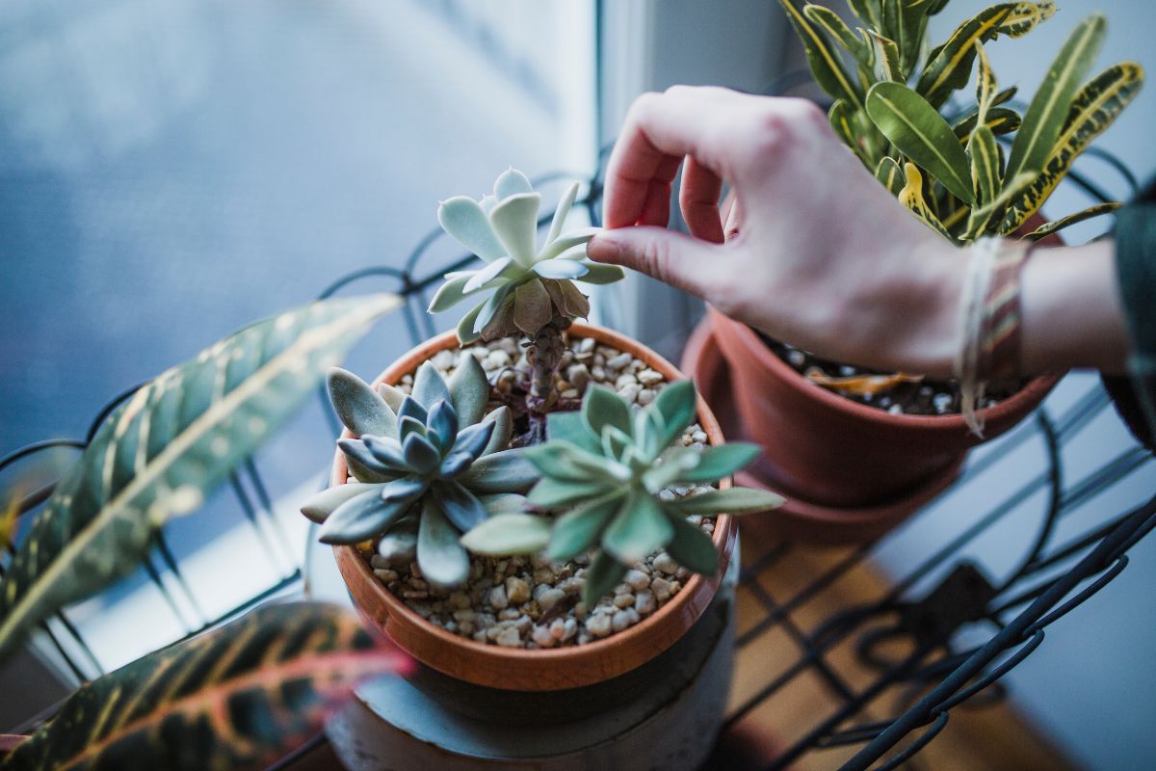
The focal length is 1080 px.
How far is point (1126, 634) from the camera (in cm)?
69.0
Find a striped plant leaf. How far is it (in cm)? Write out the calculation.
Position in the image: (1079, 133)
Edges: (1005, 232), (1133, 63)
Apparent size = √((1133 - 1005)² + (232 - 63)²) = 212 px
True size ≈ 8.5 cm
Depth = focal length · true size / apparent size = 1080 · 8.5 / 212 = 43.3 cm
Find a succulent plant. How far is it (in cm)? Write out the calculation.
Position in the image: (624, 489)
Edges: (462, 540), (756, 452)
Apparent size = √((756 - 462)² + (540 - 452)²) = 307 px
True size ≈ 10.8 cm
Depth = focal length · true size / apparent size = 1080 · 10.8 / 307 = 38.0 cm
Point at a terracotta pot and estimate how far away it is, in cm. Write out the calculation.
Position in the image: (536, 660)
Edges: (369, 619), (733, 545)
Apparent size = √((733 - 369)² + (619 - 545)²) = 371 px
True size ≈ 14.3 cm
Depth = focal length · true size / apparent size = 1080 · 14.3 / 371 = 41.6 cm
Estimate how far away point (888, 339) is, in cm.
38.6
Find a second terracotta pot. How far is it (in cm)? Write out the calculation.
Position in the image: (846, 430)
Edges: (735, 402), (1006, 430)
Apparent size = √((1006 - 735)² + (430 - 402)²) = 272 px
True size ≈ 14.0 cm
Depth = focal length · true size / apparent size = 1080 · 14.0 / 272 = 55.6 cm
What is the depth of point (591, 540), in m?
0.367
